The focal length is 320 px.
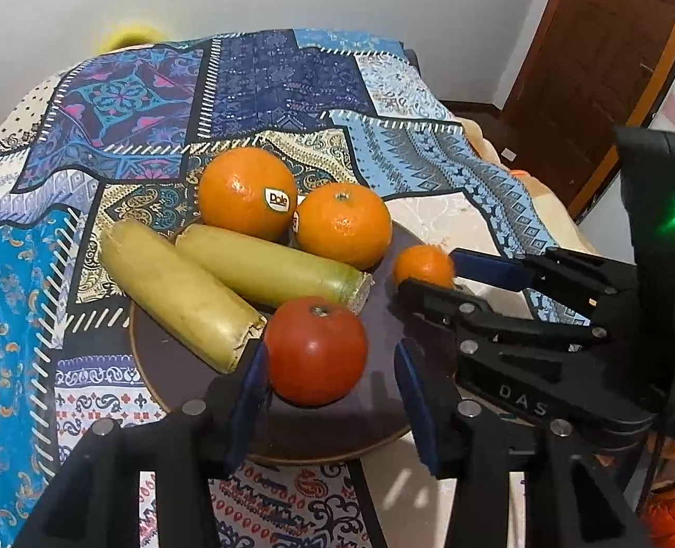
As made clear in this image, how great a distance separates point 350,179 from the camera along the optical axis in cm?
28.4

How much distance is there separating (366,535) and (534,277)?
16.5cm

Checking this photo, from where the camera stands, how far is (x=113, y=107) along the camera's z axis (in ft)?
0.828

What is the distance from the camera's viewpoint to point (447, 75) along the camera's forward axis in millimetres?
1482

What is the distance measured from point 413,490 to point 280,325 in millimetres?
114

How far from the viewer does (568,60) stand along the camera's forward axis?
3.812 feet

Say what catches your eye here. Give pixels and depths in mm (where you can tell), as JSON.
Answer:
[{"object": "red tomato", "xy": [316, 351], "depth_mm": 124}, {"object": "blue patchwork cloth", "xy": [280, 80], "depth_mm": 331}, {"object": "wooden door", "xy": [610, 54]}, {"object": "dark round plate", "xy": [311, 429], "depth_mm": 134}, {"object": "small orange", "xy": [424, 264], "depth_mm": 173}]

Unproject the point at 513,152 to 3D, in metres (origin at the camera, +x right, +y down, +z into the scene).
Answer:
(1.033, -0.700, 1.580)

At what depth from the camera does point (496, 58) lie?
4.820 feet

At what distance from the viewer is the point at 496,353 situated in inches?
4.10

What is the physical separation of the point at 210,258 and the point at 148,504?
0.454ft

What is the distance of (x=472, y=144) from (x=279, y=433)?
41.4 cm

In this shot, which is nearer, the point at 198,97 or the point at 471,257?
the point at 471,257

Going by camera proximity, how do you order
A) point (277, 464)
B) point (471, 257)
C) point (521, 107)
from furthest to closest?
point (521, 107) > point (471, 257) > point (277, 464)

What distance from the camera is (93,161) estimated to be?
212 millimetres

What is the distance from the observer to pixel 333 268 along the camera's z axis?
0.547ft

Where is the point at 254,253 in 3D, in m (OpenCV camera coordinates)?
(-0.044, -0.011, 0.167)

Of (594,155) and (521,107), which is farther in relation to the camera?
(521,107)
